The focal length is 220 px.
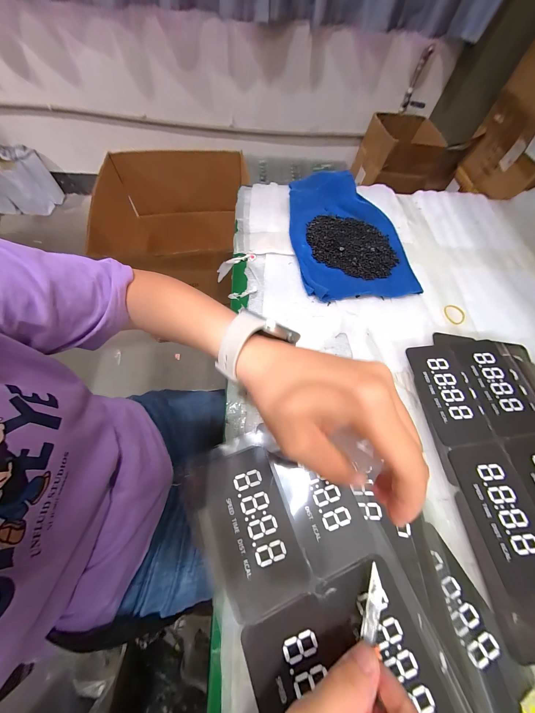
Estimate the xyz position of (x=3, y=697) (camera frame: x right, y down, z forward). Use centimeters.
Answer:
(-61.7, 79.6, 52.4)

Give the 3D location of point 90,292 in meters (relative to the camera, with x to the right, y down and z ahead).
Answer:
(-0.172, -0.062, 0.218)

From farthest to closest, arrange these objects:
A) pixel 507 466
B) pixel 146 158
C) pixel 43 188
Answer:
pixel 43 188, pixel 146 158, pixel 507 466

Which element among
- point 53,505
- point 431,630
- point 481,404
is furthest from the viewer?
point 481,404

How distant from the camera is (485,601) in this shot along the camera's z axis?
181mm

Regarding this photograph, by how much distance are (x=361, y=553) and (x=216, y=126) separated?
68.20 inches

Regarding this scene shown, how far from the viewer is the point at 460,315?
300 mm

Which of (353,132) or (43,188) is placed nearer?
(353,132)

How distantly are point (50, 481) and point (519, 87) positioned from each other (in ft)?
5.753

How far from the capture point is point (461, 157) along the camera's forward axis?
3.726 ft

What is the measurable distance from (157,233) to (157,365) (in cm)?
66.9

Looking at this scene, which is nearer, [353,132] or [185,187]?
[185,187]

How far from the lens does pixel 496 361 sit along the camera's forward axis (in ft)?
0.888

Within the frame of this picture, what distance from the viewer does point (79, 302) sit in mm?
213

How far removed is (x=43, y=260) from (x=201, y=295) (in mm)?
134

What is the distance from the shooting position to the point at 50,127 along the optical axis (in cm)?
115.7

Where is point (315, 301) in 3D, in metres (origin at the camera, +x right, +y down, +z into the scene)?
(0.065, -0.074, 0.304)

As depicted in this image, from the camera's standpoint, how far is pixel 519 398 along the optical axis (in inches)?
9.94

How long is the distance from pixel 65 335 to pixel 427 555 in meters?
0.388

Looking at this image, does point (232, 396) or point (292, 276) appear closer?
point (232, 396)

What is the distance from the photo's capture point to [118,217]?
1047mm

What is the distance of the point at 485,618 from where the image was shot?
17.8 centimetres

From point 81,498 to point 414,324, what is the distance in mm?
423
